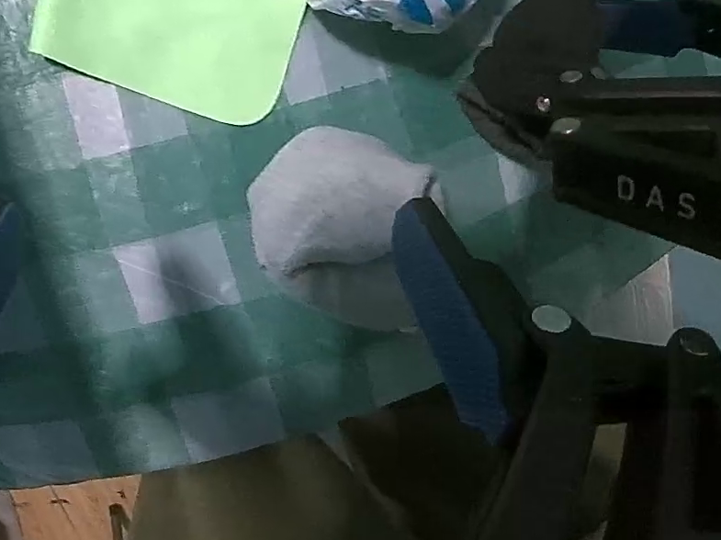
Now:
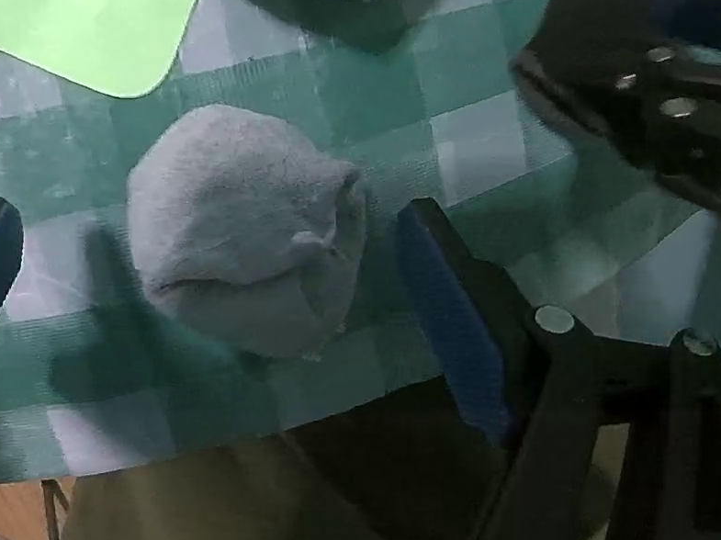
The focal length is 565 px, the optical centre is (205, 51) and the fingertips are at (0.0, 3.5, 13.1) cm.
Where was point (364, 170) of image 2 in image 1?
[440, 173]
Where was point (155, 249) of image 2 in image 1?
[284, 241]
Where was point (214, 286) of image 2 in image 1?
[333, 266]
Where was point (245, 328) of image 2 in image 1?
[357, 301]
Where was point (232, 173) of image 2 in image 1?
[341, 176]
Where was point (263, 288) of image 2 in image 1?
[373, 274]
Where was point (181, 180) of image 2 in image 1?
[300, 185]
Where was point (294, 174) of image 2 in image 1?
[385, 178]
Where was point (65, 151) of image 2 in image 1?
[192, 174]
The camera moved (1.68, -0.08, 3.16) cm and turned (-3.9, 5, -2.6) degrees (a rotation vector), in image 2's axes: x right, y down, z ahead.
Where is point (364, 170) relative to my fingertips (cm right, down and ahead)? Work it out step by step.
Same point in image 1: (440, 173)
Lens distortion: too large to triangulate
Estimated depth ~ 16.2 cm
Right of the camera ~ 4.8 cm
Down from the camera ~ 3.6 cm
From the fingertips = (right, down, depth) - fingertips = (4.8, 3.6, 16.2) - (0.0, 3.5, 13.1) = (4.8, 0.1, 3.1) cm
If I closed now, would that point be between the fingertips? no
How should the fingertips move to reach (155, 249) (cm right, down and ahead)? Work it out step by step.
Same point in image 1: (284, 241)
Lens distortion: too large to triangulate
Estimated depth ~ 11.5 cm
Right of the camera ~ -1.1 cm
Down from the camera ~ 4.2 cm
From the fingertips = (right, down, depth) - fingertips = (-1.1, 4.2, 11.5) - (0.0, 3.5, 13.1) = (-1.1, 0.7, -1.6) cm
If I closed now, would that point be between the fingertips? yes
